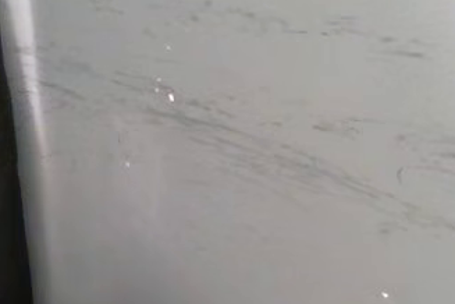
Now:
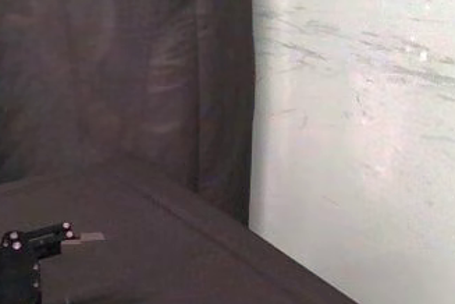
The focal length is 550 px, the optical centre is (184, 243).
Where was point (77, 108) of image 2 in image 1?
out of view
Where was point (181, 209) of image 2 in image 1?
out of view
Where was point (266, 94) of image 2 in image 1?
[33, 135]
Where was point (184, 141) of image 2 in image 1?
out of view
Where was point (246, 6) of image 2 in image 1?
out of view
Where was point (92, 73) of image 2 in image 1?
out of view
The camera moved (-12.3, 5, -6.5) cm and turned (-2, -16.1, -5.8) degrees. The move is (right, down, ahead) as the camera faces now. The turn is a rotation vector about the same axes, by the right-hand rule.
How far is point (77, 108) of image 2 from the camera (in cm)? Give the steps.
Same point in image 1: out of view, so can't triangulate
Depth ≈ 85.1 cm
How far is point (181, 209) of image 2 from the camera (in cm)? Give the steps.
Same point in image 1: out of view, so can't triangulate
Depth ≈ 74.5 cm
